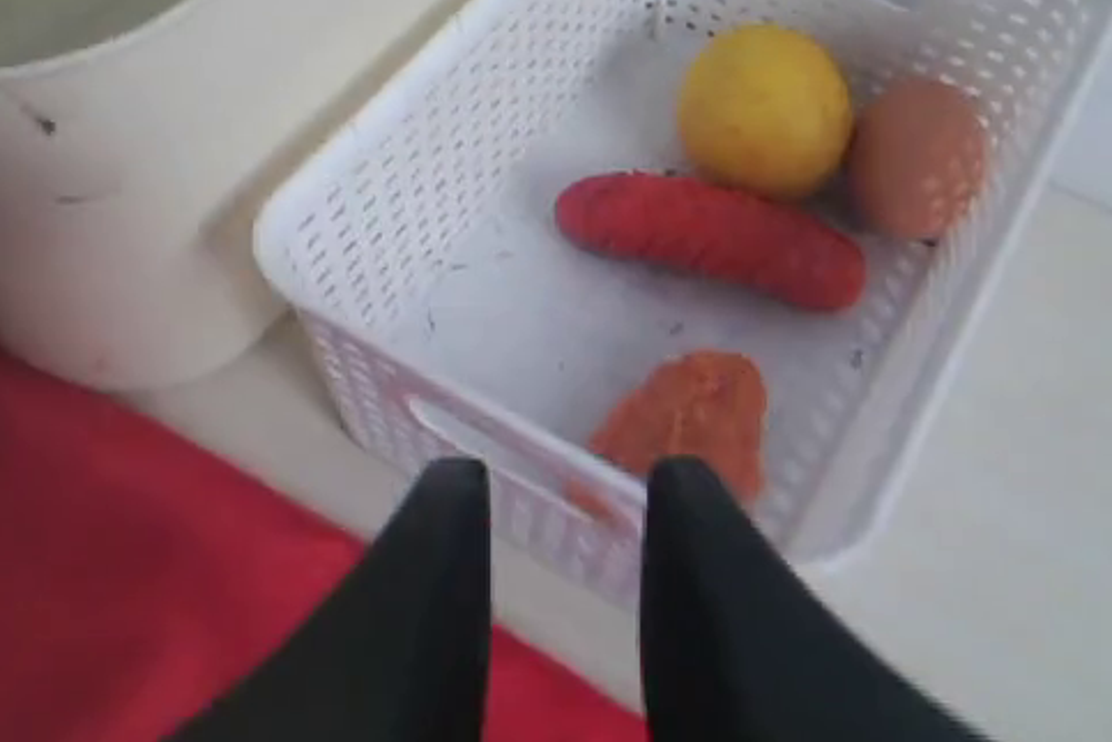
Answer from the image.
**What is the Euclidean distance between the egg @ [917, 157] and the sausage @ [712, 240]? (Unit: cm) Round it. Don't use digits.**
seven centimetres

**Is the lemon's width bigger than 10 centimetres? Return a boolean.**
false

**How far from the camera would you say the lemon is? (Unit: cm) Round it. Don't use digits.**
thirty-four centimetres

